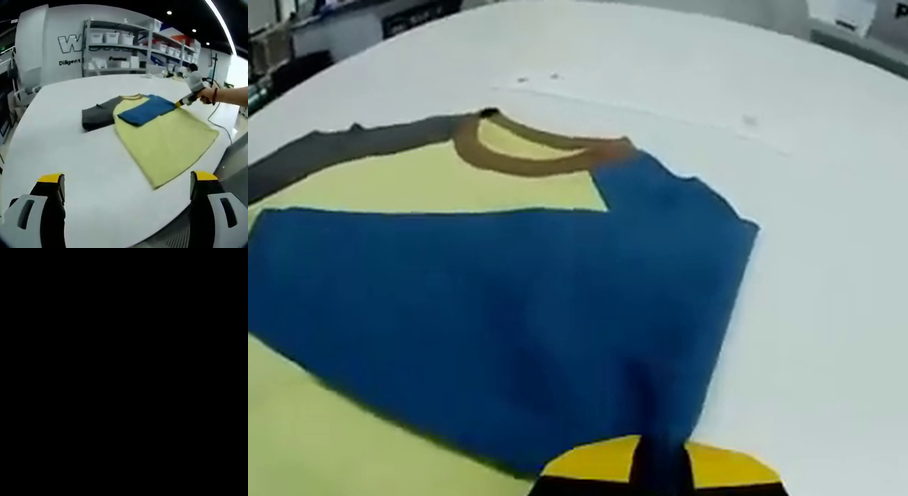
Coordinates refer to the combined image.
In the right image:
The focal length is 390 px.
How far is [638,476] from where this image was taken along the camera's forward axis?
0.088 m

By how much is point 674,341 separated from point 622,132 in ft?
0.618

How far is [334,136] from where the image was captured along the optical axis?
0.311 metres

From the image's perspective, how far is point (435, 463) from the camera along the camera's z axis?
11.8 cm

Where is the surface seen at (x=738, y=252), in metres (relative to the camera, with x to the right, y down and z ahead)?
(0.078, 0.002, 0.180)

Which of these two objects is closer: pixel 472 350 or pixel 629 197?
pixel 472 350

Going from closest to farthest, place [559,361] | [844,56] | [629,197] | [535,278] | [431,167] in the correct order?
[559,361], [535,278], [629,197], [431,167], [844,56]

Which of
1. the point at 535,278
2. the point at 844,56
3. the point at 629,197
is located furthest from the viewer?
the point at 844,56

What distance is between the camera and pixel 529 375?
0.458 ft

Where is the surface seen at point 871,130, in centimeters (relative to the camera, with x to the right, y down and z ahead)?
(31.4, -13.6, 32.4)

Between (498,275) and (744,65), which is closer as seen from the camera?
(498,275)

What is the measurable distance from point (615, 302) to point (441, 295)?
7.8 cm

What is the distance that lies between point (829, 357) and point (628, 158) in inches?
6.66

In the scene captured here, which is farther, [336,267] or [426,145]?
[426,145]

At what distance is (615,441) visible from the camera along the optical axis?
99 millimetres

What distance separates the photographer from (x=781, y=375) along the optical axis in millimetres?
137

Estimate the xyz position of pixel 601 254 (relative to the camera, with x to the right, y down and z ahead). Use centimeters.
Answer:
(1.1, 0.3, 18.3)

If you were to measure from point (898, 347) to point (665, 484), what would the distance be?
0.135m

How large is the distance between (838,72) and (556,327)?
2.074 ft

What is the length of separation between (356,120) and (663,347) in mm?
369

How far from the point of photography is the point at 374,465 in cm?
11.6

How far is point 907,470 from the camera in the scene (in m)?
0.094

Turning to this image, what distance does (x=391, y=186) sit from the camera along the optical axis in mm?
238
